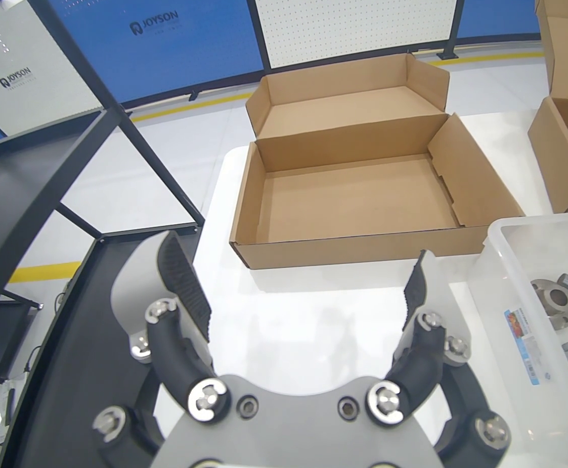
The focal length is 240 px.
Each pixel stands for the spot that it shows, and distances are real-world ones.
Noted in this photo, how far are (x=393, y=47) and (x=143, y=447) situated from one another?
2.394 meters

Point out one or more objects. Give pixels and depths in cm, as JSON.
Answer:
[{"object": "white bench", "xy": [321, 305], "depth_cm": 29.2}]

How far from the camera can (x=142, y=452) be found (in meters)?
0.060

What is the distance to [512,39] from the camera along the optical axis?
167.3 cm

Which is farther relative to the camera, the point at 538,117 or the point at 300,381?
the point at 538,117

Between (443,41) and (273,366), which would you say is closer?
(273,366)

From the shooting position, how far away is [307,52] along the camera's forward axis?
177.8 cm

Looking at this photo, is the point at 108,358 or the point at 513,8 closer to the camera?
the point at 108,358

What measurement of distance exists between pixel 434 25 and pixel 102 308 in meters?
2.510

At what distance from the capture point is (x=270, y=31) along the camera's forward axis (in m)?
1.659

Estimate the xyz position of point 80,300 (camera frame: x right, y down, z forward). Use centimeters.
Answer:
(-53.7, 17.5, 61.5)

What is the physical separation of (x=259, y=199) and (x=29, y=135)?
47.6cm

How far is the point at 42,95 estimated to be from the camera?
6.048 ft

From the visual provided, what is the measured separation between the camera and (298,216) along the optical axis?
379 millimetres

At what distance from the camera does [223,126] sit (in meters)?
1.705

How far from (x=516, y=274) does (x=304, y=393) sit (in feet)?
0.735

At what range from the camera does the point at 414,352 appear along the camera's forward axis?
7.2 cm

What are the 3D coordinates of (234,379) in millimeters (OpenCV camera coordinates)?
(-14, 40, 65)
